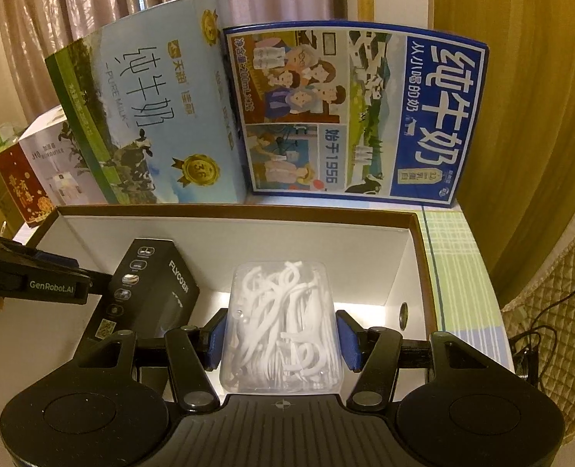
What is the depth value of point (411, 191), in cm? Point (411, 191) sits about 34.9 centimeters away.
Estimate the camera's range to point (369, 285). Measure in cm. I'd say 23.8 centimeters.
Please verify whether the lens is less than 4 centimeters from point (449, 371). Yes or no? no
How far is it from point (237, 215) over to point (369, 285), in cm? They're about 12.5 centimeters apart.
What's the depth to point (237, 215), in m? Approximately 0.205 meters.
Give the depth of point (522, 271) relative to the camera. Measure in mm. Its depth is about 591 millimeters.
